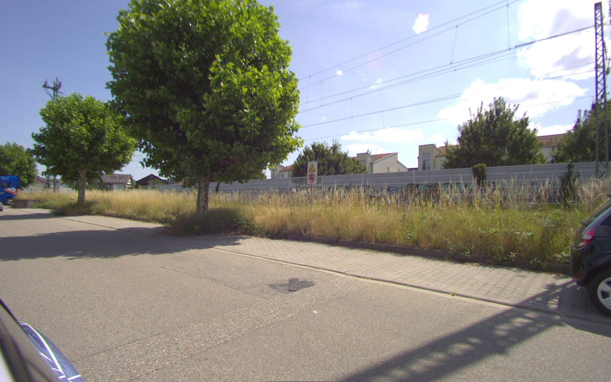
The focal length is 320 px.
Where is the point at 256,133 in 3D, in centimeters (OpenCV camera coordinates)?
(-142, -173, 1012)

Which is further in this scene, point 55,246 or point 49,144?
point 49,144

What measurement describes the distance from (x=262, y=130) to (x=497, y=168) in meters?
19.7

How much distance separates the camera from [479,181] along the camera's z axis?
23.4 m

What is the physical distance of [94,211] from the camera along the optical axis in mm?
23722

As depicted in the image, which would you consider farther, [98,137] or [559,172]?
[98,137]

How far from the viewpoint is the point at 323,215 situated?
10.5m

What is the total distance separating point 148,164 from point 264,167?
5.38 meters

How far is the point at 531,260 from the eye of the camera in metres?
6.25

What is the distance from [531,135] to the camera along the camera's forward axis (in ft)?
79.5

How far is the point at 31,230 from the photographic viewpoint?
1427cm

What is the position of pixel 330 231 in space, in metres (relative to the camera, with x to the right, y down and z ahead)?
(0.90, 1.24, 9.64)

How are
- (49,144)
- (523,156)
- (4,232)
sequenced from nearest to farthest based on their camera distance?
(4,232) < (49,144) < (523,156)

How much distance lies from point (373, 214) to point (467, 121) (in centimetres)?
2433

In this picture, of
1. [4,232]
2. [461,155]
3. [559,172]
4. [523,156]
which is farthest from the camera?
[461,155]

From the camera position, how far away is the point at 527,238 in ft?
21.8

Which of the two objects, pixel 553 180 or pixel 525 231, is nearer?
pixel 525 231

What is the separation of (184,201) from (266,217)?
7646mm

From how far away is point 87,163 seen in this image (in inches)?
920

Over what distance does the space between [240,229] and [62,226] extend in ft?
33.5

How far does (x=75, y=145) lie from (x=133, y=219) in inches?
313

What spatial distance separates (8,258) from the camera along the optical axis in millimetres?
7855

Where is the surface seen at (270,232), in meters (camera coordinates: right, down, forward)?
(-1.03, 1.45, 11.08)
